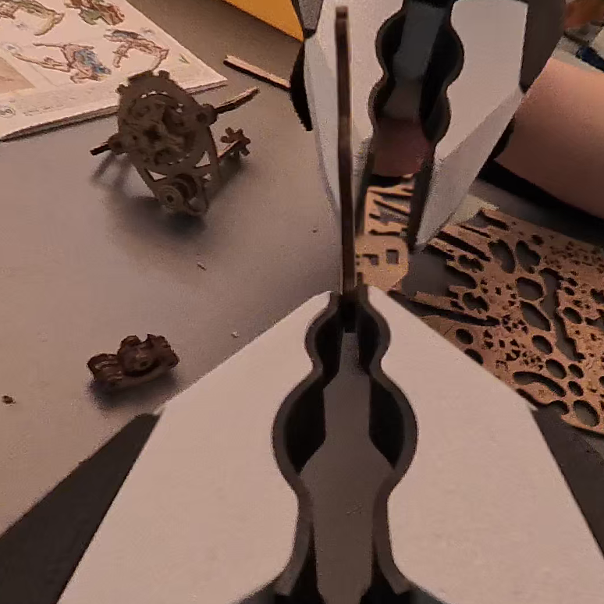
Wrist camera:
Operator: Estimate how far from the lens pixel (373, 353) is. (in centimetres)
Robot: The depth is 12.0 cm.
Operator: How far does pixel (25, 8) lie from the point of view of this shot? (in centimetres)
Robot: Roughly 40.2 cm.
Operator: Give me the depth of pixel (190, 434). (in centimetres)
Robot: Depth: 9.2 cm.
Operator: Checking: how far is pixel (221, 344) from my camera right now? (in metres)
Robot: 0.274 m or so.
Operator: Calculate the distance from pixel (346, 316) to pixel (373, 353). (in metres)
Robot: Just about 0.023 m.
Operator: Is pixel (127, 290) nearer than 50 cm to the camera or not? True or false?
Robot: True
